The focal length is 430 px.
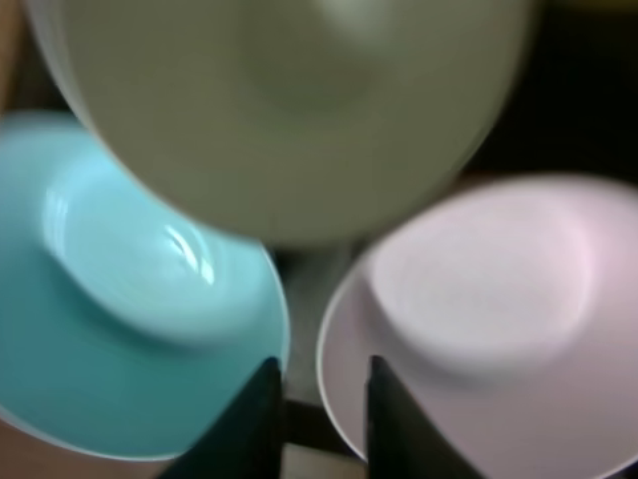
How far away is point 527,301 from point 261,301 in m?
0.107

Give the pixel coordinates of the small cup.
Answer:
(285,107)

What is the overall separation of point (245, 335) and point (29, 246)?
9.1cm

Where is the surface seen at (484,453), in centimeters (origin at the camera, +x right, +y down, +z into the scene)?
(6.5, 8.4, 16.8)

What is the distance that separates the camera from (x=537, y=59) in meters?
0.144

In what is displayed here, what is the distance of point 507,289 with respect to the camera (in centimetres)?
17.0

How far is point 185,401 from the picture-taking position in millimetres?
176

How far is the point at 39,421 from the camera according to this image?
0.156 meters

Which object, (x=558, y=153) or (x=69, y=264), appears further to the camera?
(x=69, y=264)

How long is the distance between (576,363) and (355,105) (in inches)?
5.11

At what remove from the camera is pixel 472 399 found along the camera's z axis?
186mm

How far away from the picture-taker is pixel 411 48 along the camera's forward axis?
0.467 feet

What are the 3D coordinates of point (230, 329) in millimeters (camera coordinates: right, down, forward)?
(-38, 39, 186)

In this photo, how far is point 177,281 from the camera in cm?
18.1

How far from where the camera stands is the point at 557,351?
0.569 feet

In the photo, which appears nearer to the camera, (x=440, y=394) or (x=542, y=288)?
(x=542, y=288)
